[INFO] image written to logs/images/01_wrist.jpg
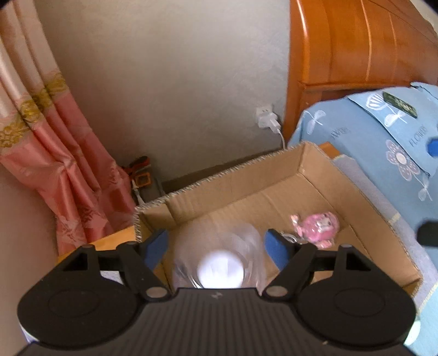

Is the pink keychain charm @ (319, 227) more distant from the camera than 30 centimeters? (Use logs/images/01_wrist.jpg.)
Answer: No.
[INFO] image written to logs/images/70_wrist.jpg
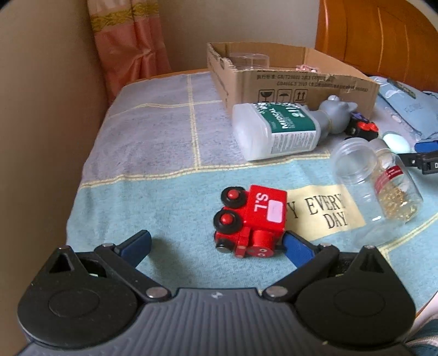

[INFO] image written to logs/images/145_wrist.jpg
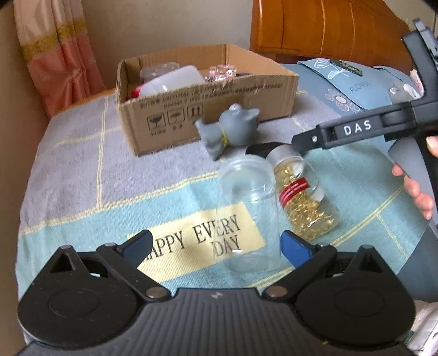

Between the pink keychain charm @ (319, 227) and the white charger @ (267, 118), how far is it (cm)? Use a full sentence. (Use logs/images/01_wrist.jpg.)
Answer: The vector from the white charger @ (267, 118) to the pink keychain charm @ (319, 227) has a length of 72.2 centimeters.
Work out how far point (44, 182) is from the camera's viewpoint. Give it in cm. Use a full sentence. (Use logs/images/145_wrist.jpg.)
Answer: The picture puts point (44, 182) at a depth of 21.4 centimeters.
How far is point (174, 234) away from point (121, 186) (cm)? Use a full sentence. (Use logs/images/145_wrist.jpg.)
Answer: Going straight from point (174, 234) to point (121, 186) covers 9.1 centimeters.
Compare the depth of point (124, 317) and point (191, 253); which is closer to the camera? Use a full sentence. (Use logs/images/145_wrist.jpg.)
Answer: Of point (124, 317) and point (191, 253), the lower depth value goes to point (124, 317).
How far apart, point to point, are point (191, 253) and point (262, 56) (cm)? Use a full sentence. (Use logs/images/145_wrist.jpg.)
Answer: The real-world distance between point (191, 253) and point (262, 56) is approximately 33.9 centimeters.
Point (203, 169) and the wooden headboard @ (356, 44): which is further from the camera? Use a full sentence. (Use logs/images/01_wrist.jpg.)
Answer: In terms of distance to the camera, between point (203, 169) and the wooden headboard @ (356, 44) the larger belongs to point (203, 169).
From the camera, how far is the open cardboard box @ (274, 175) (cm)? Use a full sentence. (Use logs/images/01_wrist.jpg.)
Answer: The depth of the open cardboard box @ (274, 175) is 28.7 centimeters.
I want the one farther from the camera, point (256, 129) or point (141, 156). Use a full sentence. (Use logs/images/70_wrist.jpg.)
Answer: Out of point (256, 129) and point (141, 156), the one further from the camera is point (141, 156).
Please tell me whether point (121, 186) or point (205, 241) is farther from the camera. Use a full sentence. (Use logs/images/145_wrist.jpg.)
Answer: As for point (121, 186) and point (205, 241), the farther away is point (121, 186).
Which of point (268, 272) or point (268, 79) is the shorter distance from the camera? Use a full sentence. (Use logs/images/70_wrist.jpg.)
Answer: Of point (268, 272) and point (268, 79), the one in front from the camera's view is point (268, 272).
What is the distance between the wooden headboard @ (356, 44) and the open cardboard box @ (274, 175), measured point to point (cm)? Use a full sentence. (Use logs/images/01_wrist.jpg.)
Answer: The distance from the wooden headboard @ (356, 44) to the open cardboard box @ (274, 175) is 70.2 centimeters.
